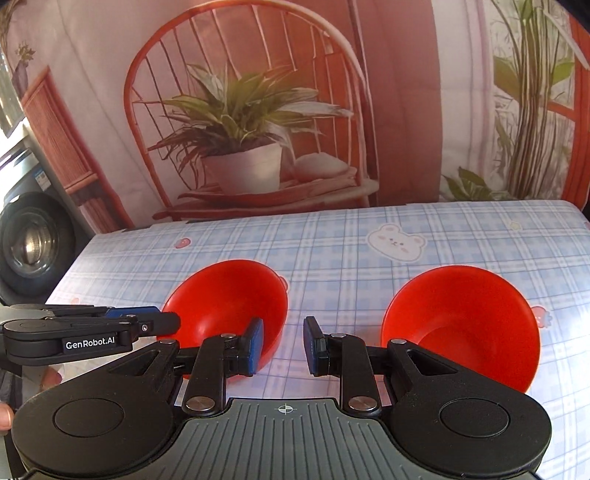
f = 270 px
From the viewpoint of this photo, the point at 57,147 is 17.8 inches away.
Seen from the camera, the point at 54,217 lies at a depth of 39.8 inches.
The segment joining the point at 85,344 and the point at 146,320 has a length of 2.3 inches.
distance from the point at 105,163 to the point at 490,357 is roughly 27.2 inches
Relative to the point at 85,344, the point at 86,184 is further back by 15.8 inches.
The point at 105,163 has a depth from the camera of 18.9 inches.
